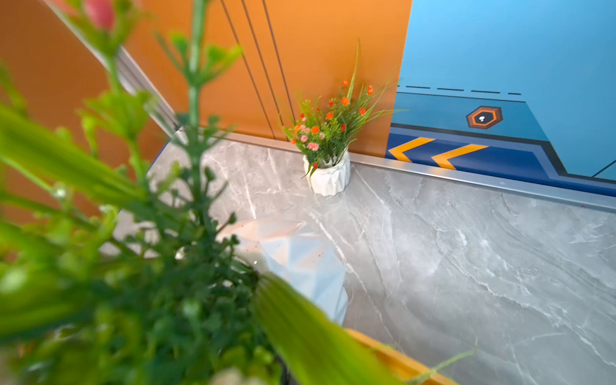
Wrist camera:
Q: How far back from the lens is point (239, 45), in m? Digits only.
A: 0.405
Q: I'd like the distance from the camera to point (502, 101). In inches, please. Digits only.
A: 14.0
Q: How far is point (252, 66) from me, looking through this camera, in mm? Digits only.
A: 452
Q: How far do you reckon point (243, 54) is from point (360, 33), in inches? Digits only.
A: 8.5
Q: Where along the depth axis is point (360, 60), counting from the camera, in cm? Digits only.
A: 37.3
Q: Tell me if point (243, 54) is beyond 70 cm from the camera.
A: no
